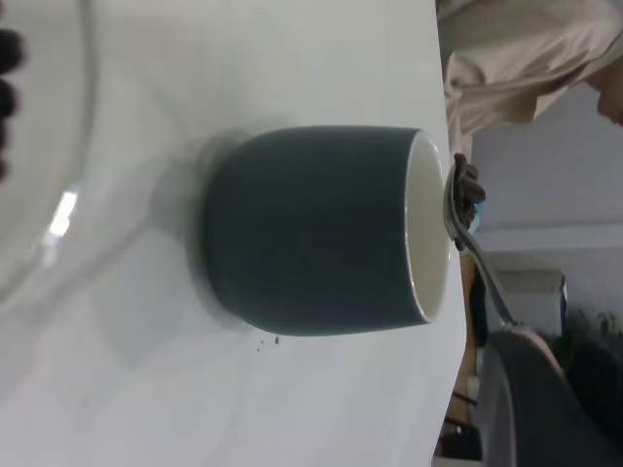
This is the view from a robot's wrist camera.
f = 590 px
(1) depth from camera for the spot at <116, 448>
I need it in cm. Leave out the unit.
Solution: 20.5
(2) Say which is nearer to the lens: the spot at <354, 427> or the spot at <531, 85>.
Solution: spot at <354, 427>
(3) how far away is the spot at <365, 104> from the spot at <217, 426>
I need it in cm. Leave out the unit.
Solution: 28.2
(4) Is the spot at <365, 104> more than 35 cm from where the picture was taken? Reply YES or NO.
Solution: YES
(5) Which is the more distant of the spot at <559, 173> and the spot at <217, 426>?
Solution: spot at <559, 173>
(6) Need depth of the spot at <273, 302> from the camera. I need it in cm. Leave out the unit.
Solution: 23.6
